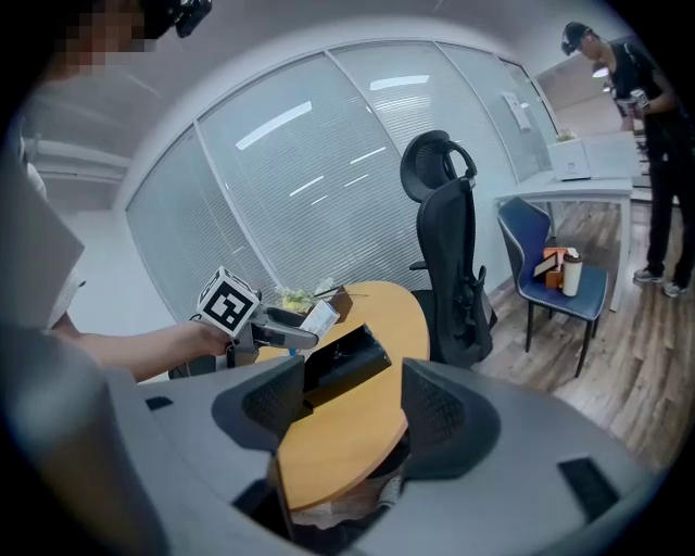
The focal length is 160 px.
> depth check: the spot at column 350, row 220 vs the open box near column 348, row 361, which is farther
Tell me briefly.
The spot at column 350, row 220 is the farther one.
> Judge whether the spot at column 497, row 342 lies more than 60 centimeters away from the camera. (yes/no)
Yes.
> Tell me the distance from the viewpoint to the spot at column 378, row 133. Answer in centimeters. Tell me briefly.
Roughly 83.9 centimeters from the viewpoint.
